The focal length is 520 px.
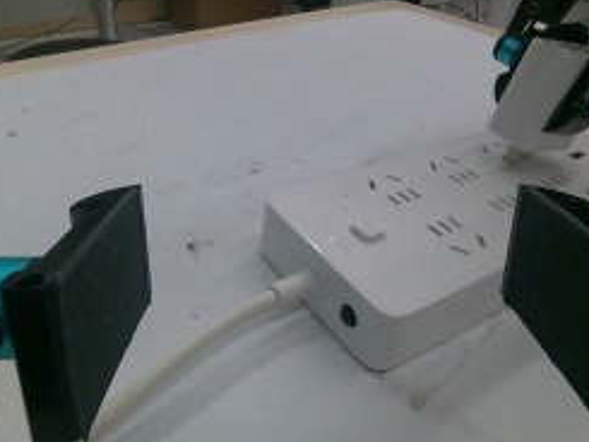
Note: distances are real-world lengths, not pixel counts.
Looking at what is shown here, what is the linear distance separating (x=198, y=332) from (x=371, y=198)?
99 millimetres

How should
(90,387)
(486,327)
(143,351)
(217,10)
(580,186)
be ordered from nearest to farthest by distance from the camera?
(90,387) < (143,351) < (486,327) < (580,186) < (217,10)

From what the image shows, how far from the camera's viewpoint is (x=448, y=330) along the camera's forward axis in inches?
8.13

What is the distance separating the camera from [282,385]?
0.19 m

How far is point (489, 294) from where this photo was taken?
0.21 meters

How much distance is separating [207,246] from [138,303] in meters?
0.14

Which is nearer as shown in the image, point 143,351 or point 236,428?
point 236,428

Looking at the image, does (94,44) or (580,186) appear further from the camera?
(94,44)

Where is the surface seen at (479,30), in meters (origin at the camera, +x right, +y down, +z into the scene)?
(0.220, -0.227, 0.621)

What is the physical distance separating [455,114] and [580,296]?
33.8cm

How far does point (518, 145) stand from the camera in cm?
26.4

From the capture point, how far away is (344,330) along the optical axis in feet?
0.65

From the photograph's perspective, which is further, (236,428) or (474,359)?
(474,359)

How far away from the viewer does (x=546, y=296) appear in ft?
0.32

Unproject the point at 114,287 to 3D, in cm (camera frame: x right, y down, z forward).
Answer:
(-3.1, 1.1, 8.9)

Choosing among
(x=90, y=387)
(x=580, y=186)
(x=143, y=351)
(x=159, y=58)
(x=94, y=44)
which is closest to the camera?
(x=90, y=387)

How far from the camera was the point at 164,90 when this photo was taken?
1.258 feet

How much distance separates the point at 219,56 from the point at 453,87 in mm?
204

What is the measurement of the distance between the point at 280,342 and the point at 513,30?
0.666ft

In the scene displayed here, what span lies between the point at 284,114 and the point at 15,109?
0.590 feet

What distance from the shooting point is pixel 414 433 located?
0.580ft

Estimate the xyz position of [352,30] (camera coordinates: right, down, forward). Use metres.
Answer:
(0.062, -0.206, 0.560)

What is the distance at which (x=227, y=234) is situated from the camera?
0.25 meters
